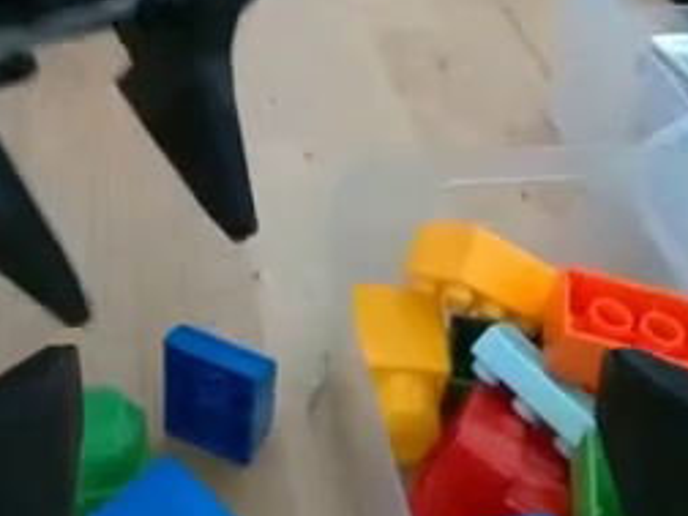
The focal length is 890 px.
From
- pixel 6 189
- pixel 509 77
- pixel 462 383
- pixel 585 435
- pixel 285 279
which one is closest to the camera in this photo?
pixel 6 189

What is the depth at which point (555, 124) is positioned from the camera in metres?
0.46

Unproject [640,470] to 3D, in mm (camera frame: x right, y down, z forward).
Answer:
(32, 23, 100)

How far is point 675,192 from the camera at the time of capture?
364mm

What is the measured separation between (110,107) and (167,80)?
16.0cm

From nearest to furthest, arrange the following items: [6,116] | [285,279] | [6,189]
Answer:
[6,189] → [285,279] → [6,116]

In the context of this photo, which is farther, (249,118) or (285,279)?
(249,118)

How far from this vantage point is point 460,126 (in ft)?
1.47

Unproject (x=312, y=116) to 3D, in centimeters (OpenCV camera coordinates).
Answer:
(-1.7, -7.1, 43.9)

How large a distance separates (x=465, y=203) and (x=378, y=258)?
0.187 feet

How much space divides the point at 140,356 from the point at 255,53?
0.711ft

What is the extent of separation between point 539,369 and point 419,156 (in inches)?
7.11

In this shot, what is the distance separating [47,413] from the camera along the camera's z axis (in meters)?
0.09

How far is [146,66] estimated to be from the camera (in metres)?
0.28

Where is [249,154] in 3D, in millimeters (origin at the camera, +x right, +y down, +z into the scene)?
(-45, -49, 409)

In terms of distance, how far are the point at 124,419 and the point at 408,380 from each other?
0.291 ft

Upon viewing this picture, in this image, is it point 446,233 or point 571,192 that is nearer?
point 446,233

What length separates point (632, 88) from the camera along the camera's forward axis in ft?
1.37

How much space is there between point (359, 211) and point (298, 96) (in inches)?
3.57

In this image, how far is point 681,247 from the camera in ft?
1.17

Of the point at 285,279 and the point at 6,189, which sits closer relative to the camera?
the point at 6,189

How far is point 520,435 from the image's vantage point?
0.26m

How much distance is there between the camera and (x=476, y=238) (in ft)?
0.99
